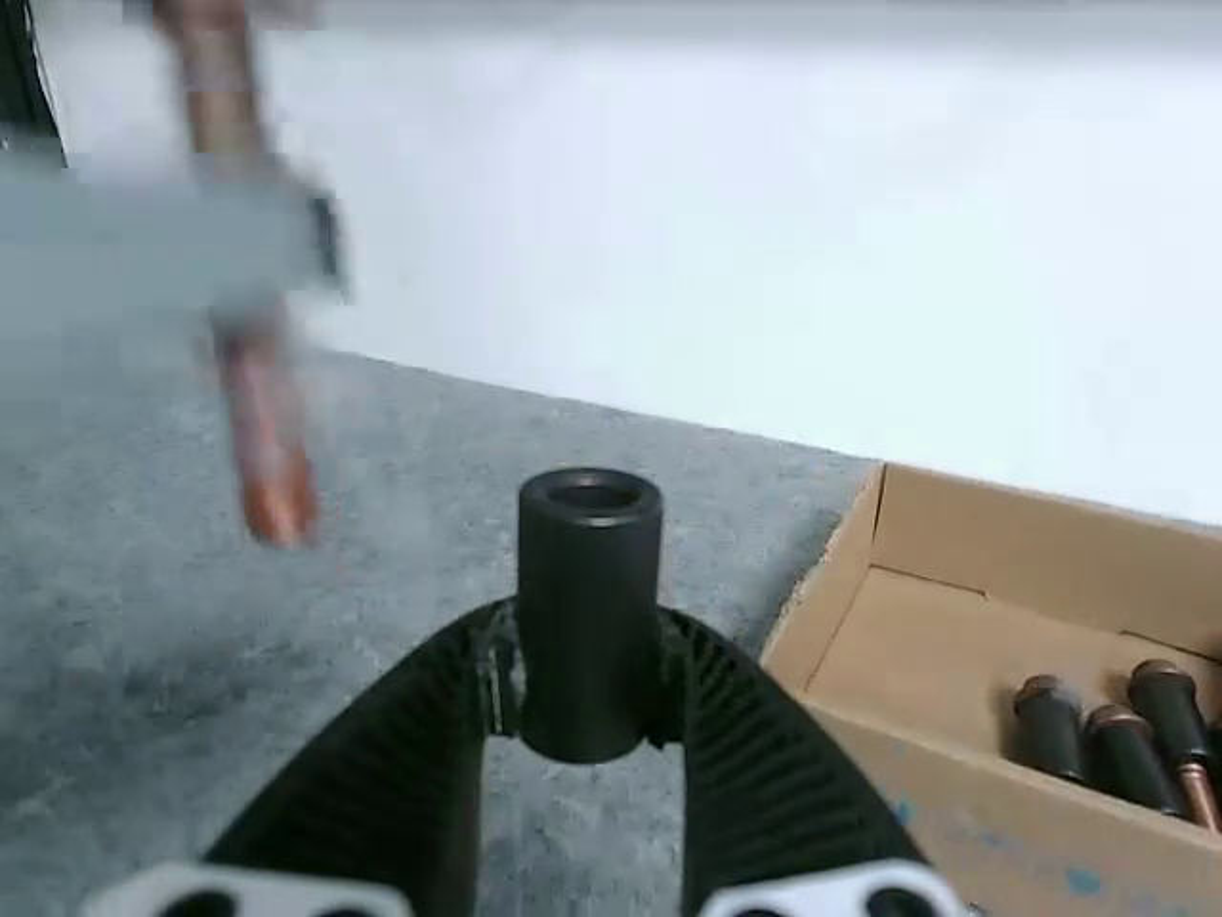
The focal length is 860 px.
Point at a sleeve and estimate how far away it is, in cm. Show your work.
Position in the image: (590, 610)
Edges: (585, 763), (589, 469)
Apparent size = √((589 - 585)² + (763 - 469)²) = 294 px
True size ≈ 3.8 cm
Depth = focal length × true size / apparent size = 860 × 3.8 / 294 = 11.1 cm
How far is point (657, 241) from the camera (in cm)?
47.4
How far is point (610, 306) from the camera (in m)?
0.503
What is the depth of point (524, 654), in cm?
11.1
